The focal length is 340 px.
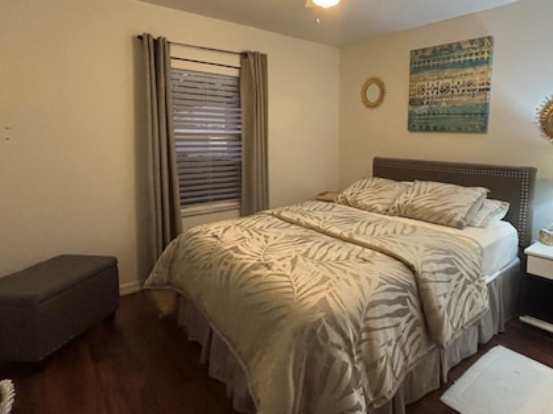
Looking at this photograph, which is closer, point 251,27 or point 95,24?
point 95,24

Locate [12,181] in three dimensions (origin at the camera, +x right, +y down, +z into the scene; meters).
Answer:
(-1.81, -0.22, 2.74)

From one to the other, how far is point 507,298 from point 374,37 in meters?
2.90

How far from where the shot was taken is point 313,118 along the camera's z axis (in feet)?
13.0

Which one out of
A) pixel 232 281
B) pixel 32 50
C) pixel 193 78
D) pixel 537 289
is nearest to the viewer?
pixel 232 281

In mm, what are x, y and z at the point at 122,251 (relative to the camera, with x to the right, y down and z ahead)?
(-1262, 342, 3233)

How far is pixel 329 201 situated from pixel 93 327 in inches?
84.5

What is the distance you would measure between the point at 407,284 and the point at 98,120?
8.70 feet

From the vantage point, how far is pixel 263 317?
1.55 m

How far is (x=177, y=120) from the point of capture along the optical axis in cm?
324

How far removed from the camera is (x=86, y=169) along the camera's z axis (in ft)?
9.73

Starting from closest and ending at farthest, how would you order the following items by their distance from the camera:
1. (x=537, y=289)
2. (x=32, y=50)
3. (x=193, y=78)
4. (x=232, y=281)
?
(x=232, y=281) < (x=537, y=289) < (x=32, y=50) < (x=193, y=78)

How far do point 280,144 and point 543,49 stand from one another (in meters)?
2.62

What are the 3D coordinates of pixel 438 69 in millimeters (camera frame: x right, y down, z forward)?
(1576, -1334, 2913)

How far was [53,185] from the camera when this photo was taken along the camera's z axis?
9.44 feet

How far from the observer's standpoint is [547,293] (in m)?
2.18

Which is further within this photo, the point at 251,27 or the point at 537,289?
the point at 251,27

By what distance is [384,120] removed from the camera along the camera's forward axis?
357cm

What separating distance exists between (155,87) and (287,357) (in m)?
2.47

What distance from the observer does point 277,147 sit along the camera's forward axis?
379cm

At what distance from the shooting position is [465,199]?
2.41m

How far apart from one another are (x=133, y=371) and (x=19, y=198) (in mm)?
1525

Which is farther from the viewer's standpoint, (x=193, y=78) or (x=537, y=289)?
(x=193, y=78)
